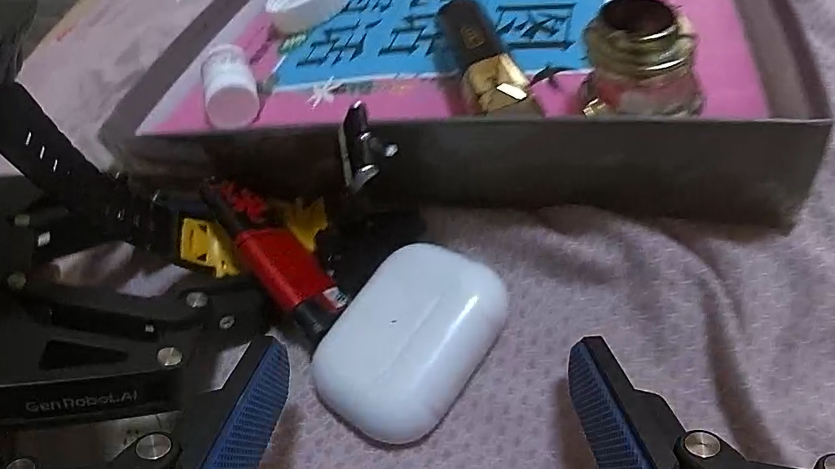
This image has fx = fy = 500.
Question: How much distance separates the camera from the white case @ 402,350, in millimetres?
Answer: 131

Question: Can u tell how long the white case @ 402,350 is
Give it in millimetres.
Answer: 57

